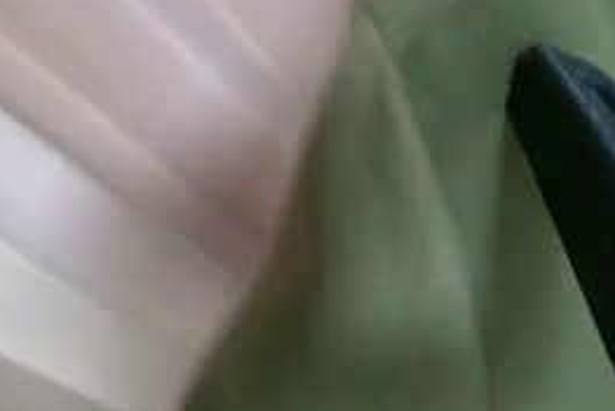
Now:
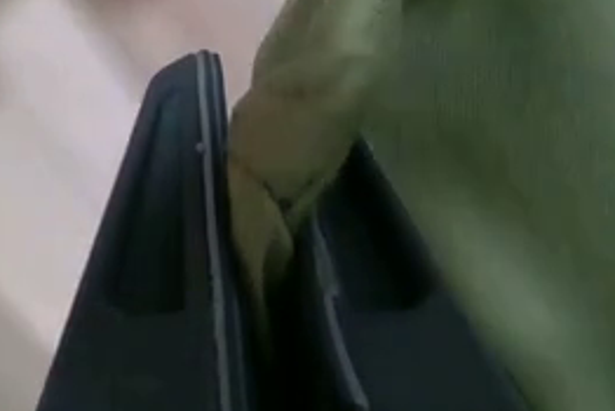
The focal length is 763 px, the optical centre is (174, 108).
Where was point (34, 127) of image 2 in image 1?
out of view
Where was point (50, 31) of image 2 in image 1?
out of view
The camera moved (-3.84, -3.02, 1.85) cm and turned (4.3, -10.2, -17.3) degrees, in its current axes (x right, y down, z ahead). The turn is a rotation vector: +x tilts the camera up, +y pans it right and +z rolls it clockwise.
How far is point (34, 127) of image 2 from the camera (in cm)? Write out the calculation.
Match in image 1: out of view, so can't triangulate
Depth by eye ≈ 48.0 cm
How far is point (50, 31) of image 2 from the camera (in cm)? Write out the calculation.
Match in image 1: out of view, so can't triangulate
Depth by eye ≈ 45.2 cm
